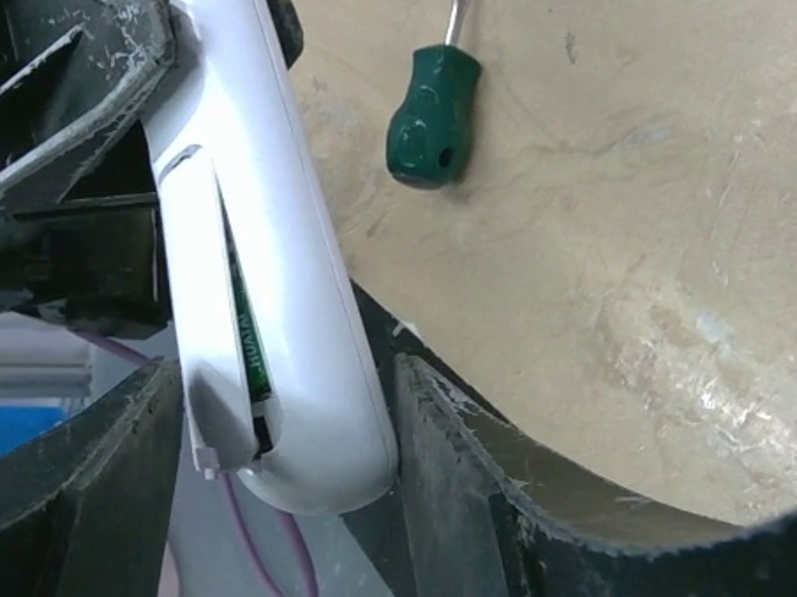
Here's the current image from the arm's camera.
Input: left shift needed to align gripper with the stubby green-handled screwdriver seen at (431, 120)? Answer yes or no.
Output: No
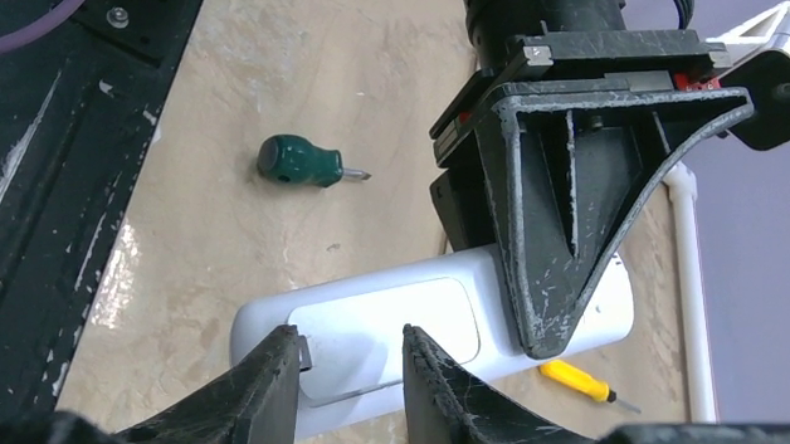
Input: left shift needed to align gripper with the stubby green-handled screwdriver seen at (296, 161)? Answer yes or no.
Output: Yes
